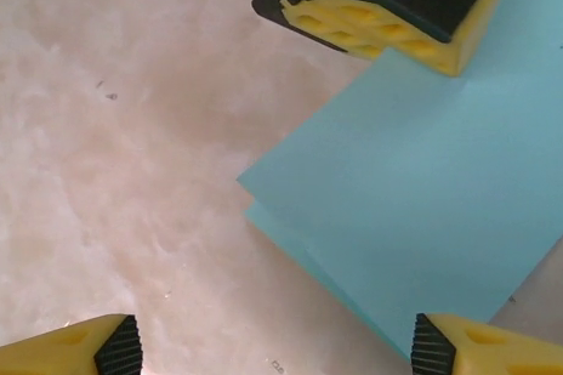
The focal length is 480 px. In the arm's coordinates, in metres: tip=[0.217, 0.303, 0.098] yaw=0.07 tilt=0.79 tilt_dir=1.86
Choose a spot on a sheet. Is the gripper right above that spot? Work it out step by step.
Sheet: at (468, 176)
Spot straight below the gripper: (326, 325)
Error right in the picture ≈ 0.056 m
Error up in the picture ≈ 0.053 m
Picture right, in the arm's axes = (cos(yaw), sin(yaw)) = (cos(0.07), sin(0.07)) = (0.998, 0.070)
Picture up, in the arm's axes = (-sin(yaw), cos(yaw)) = (-0.070, 0.998)
Move = error right · picture right + error up · picture up = 0.056 · (0.998, 0.070) + 0.053 · (-0.070, 0.998) = (0.052, 0.057) m
Target = tip + move = (0.217, 0.303) + (0.052, 0.057) = (0.269, 0.360) m
Length of the move = √(0.052² + 0.057²) = 0.077 m
Lined up (within 0.02 m)? 0.077 ≥ 0.02, so no
